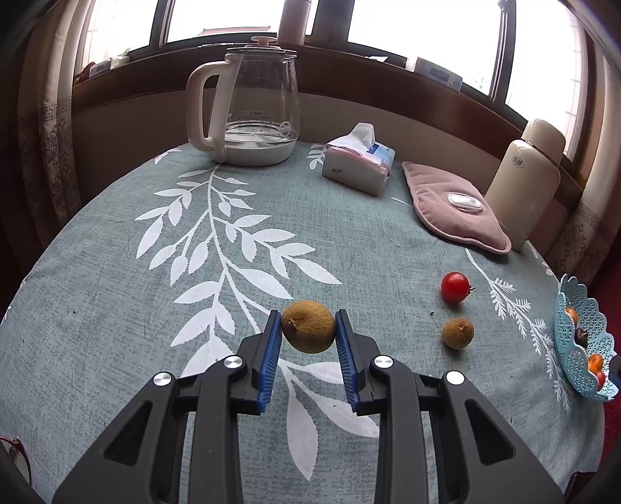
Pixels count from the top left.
[INFO] smaller brown fruit (x, y): [458, 333]
[INFO] leaf-patterned tablecloth (x, y): [155, 310]
[INFO] depth reading for the tissue pack: 30.9 cm
[INFO] red tomato (x, y): [455, 287]
